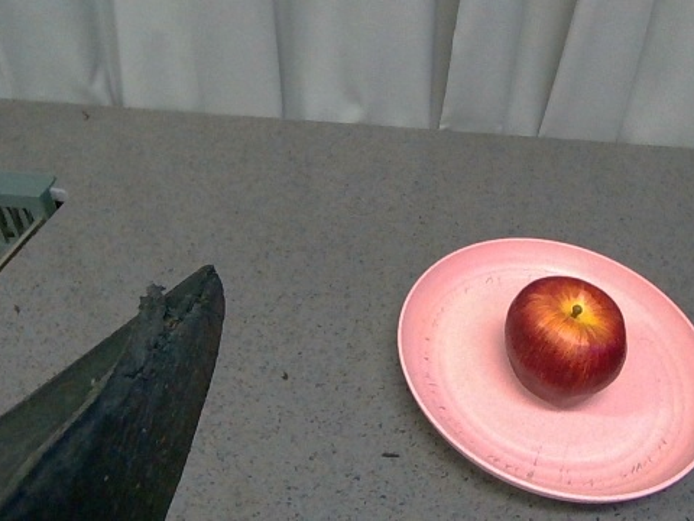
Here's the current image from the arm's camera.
The vertical direction in the picture that takes the pink plate seen at column 642, row 433 to the apple is up.
To be horizontally centred in the photo, the apple would need to move left.
For the pink plate seen at column 642, row 433 to be centred across the width of the image, it must move to the left.
